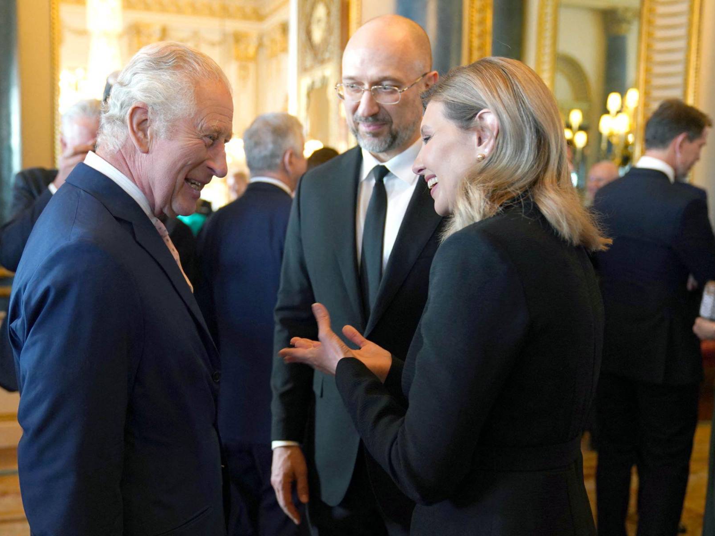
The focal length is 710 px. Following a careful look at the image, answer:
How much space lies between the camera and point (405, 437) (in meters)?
1.21

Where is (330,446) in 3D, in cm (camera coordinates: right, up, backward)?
(-7, -48, -189)

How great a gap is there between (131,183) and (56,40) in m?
4.08

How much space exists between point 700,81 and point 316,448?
596 cm

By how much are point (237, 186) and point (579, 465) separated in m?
6.21

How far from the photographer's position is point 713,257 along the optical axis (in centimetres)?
296

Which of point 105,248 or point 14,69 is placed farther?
point 14,69

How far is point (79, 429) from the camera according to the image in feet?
3.69

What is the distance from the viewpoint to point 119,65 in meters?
9.36

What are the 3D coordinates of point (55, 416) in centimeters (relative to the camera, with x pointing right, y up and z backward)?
(-48, -24, -113)

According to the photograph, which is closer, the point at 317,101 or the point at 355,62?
the point at 355,62

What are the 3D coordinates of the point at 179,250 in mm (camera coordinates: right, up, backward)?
(-731, 71, -2919)

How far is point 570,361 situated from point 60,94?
15.5 feet

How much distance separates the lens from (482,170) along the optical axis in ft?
4.24

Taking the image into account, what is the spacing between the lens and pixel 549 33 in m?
6.51

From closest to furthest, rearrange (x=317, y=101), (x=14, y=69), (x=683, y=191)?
(x=683, y=191), (x=14, y=69), (x=317, y=101)

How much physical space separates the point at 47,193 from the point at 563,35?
5291mm

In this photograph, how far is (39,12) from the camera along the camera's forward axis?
188 inches

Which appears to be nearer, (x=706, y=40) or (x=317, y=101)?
(x=706, y=40)

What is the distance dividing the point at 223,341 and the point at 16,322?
1.69 m

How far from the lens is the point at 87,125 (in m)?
2.81

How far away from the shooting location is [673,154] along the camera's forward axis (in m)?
3.19

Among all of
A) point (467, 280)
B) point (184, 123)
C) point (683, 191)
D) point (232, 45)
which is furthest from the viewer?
point (232, 45)
